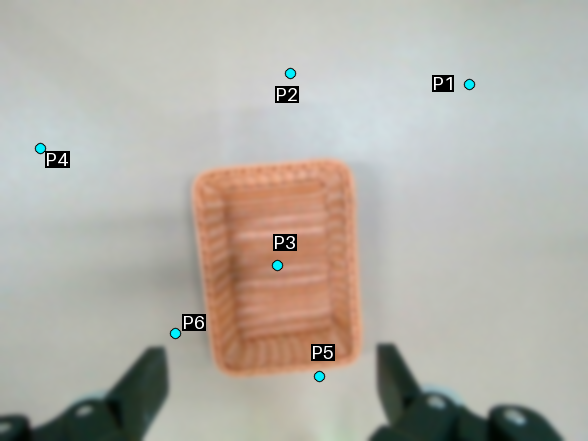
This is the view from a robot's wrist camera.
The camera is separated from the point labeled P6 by 0.624 metres.
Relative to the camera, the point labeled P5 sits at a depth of 0.643 metres.
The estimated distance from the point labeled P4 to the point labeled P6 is 0.380 metres.
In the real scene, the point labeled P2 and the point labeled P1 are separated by 0.290 metres, point to point.
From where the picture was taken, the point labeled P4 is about 0.574 metres away.
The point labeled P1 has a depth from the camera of 0.571 metres.
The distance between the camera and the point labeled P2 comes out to 0.563 metres.
